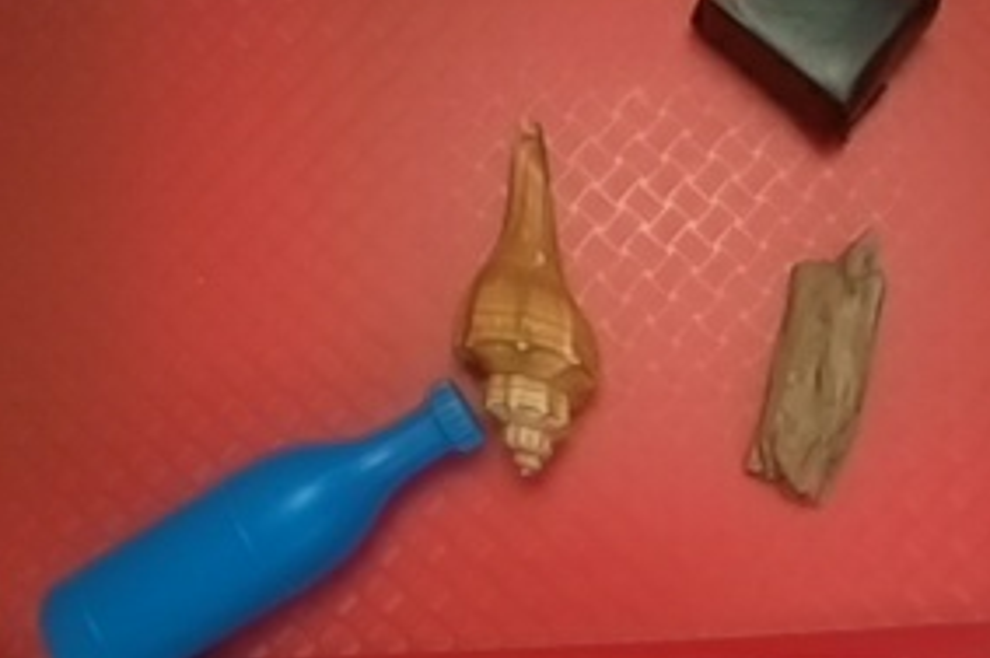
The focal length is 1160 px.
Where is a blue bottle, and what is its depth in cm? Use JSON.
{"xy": [253, 554], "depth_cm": 25.4}
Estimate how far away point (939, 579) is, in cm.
28.4
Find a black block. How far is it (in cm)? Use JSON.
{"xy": [820, 5], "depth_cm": 27.1}
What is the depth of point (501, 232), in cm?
28.5
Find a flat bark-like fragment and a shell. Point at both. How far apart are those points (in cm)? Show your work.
Flat bark-like fragment: pixel (820, 379), depth ≈ 27.5 cm
Shell: pixel (522, 313), depth ≈ 26.3 cm
Difference across the image ≈ 7.1 cm
Depth difference = 27.5 − 26.3 = 1.2 cm
Distance = √(difference across the image² + depth difference²) = √(7.1² + 1.2²) = 7.2 cm
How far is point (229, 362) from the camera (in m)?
0.283
